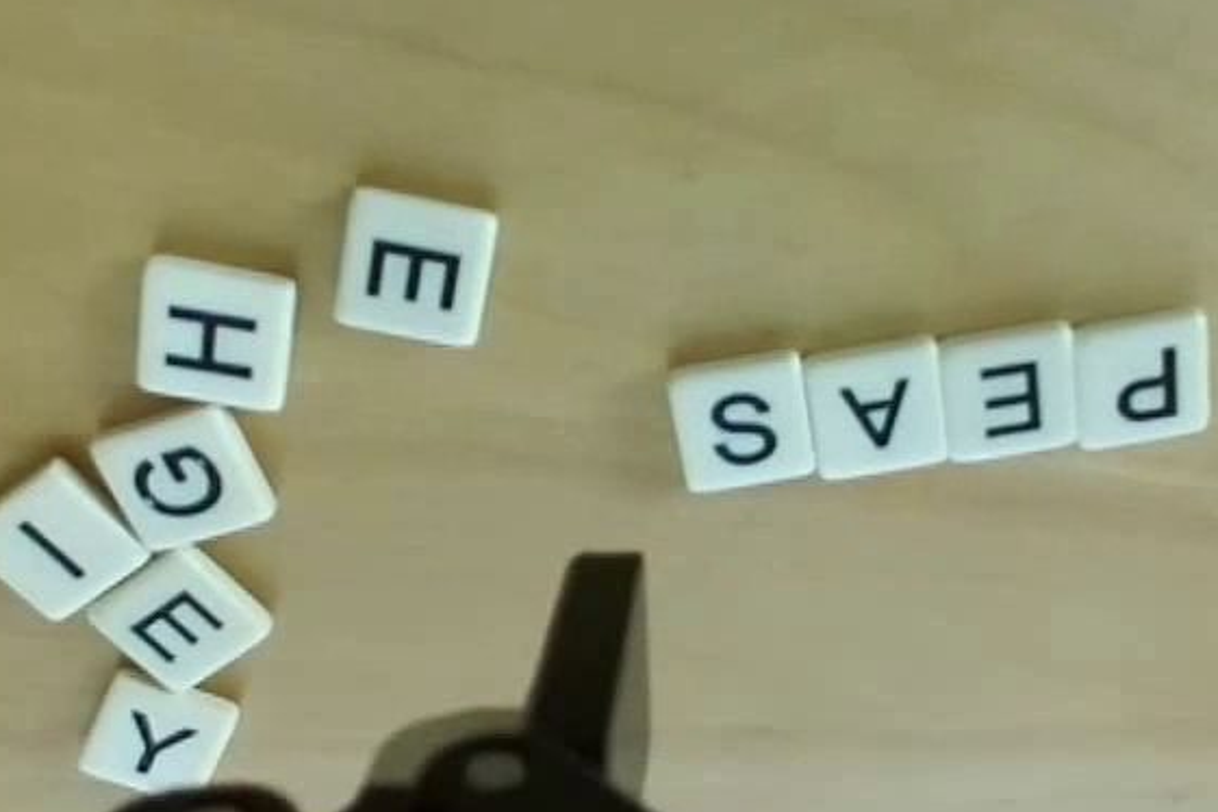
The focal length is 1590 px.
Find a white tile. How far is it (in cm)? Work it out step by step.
Position in the image: (44, 537)
Edges: (6, 493), (96, 596)
Size in the image = sqrt((96 - 6)^2 + (596 - 493)^2) = 137 px
Real size ≈ 1.9 cm
Depth = focal length * real size / size in the image = 1590 * 1.9 / 137 = 22.1 cm
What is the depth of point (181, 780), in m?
0.25
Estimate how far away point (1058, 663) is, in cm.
25.1
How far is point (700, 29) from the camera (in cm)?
20.0
